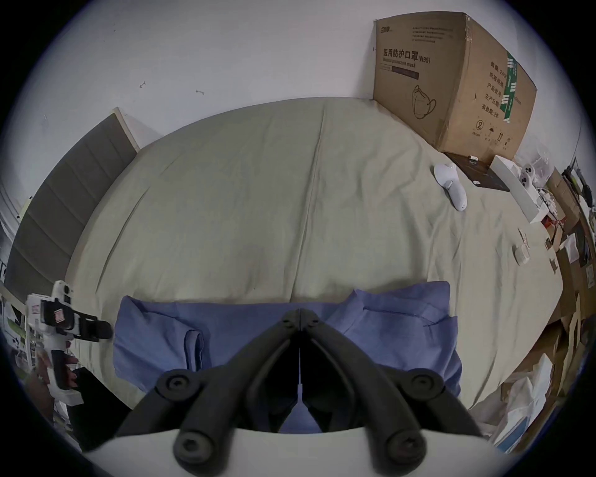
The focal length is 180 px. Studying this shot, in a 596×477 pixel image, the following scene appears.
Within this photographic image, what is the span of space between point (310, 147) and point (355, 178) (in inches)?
6.03

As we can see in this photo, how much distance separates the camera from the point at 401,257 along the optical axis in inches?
8.73

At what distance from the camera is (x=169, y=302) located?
0.212 metres

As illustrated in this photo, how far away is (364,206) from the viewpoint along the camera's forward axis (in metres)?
0.276

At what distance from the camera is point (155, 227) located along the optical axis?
0.303 metres

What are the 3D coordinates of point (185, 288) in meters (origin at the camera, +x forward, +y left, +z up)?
(0.224, 0.168, -0.074)

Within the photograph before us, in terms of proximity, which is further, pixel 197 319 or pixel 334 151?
pixel 334 151

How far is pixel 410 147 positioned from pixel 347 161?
233 mm

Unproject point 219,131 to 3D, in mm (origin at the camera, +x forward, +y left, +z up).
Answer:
(552, 300, 412)

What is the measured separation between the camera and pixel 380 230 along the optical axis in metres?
0.249

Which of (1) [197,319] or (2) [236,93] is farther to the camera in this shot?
(2) [236,93]

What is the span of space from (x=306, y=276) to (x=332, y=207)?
123 mm

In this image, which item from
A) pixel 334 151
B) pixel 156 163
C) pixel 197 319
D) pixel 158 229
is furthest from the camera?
pixel 156 163

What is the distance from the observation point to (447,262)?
207mm

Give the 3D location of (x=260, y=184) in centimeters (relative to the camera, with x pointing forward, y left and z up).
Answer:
(32.9, 7.2, 10.5)

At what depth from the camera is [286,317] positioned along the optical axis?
0.095m

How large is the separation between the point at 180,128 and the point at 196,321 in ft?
3.605

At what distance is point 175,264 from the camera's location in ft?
0.813

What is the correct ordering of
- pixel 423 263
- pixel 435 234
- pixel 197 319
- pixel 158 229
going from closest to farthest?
pixel 197 319 → pixel 423 263 → pixel 435 234 → pixel 158 229

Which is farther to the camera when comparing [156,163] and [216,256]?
[156,163]

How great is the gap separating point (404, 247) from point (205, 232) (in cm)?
32.2

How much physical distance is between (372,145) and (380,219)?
25.6 centimetres

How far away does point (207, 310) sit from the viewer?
0.635 ft
